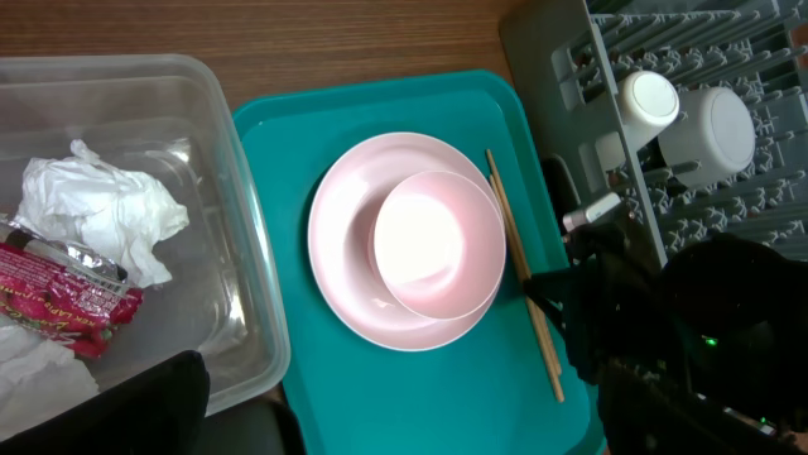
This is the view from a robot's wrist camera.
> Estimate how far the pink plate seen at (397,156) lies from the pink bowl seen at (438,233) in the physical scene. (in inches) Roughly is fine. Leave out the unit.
3
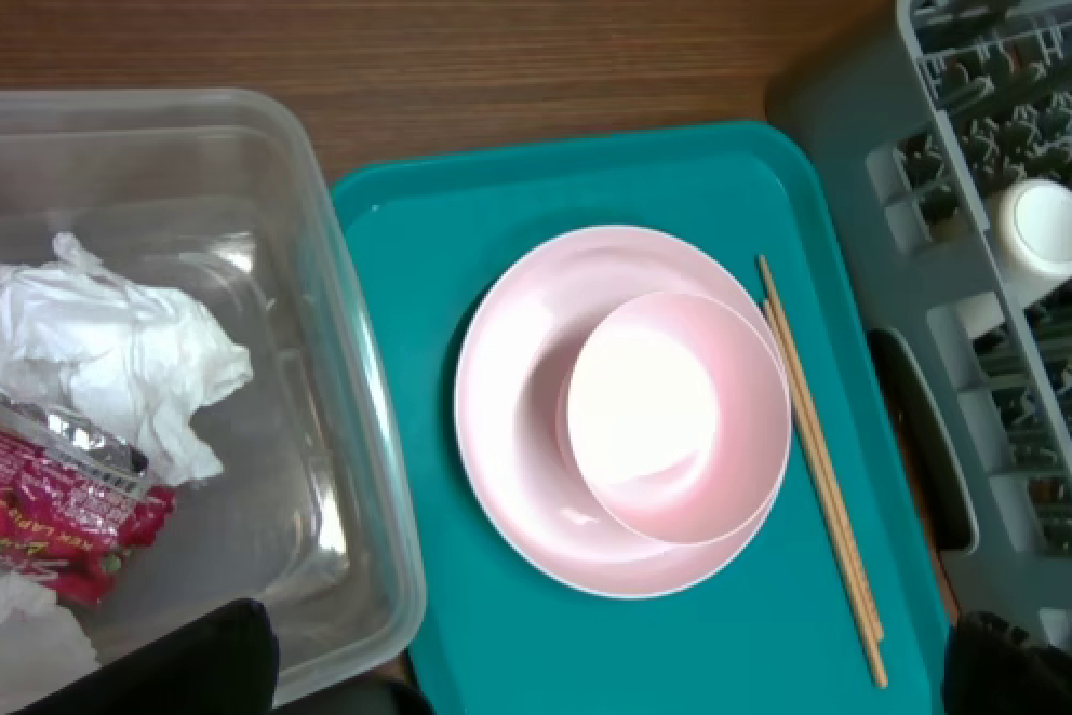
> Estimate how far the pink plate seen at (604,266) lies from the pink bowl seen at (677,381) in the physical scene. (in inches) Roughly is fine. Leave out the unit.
3
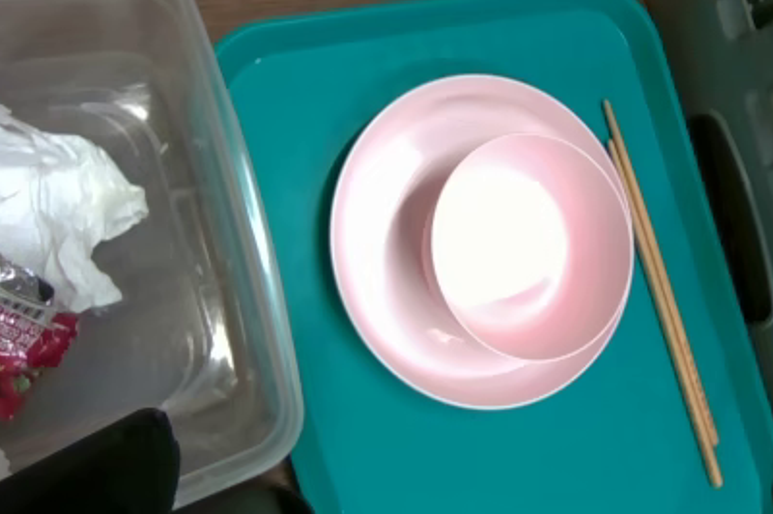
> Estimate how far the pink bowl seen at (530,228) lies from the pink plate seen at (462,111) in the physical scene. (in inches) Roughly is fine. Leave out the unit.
3
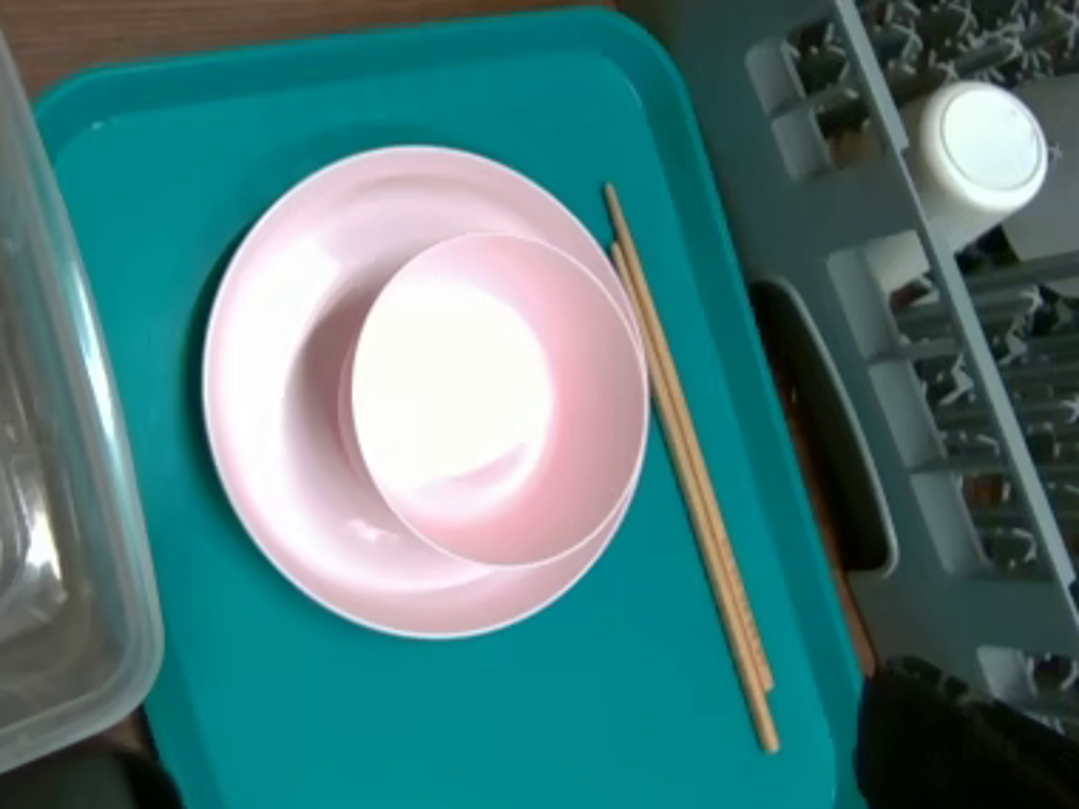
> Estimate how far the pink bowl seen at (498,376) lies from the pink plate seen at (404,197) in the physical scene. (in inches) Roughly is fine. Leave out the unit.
3
